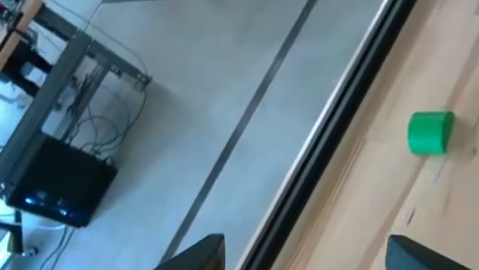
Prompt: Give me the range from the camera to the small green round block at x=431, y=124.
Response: 0.327m

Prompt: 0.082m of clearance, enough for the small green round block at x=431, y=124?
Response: Yes

